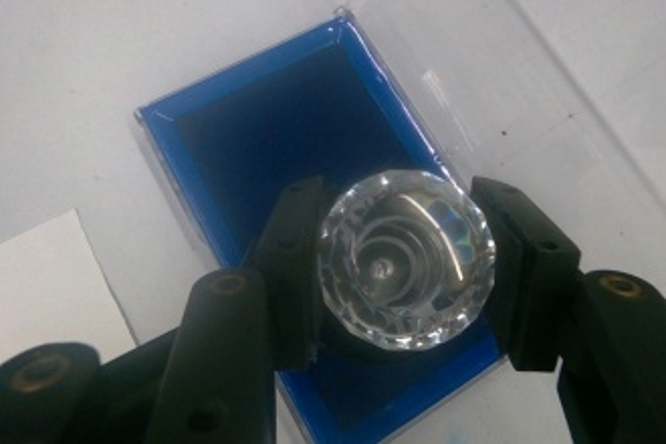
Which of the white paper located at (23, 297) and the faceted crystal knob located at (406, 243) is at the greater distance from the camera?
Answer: the white paper
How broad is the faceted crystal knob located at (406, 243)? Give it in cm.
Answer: 3.4 centimeters
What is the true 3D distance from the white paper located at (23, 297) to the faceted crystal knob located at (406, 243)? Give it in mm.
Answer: 140 millimeters
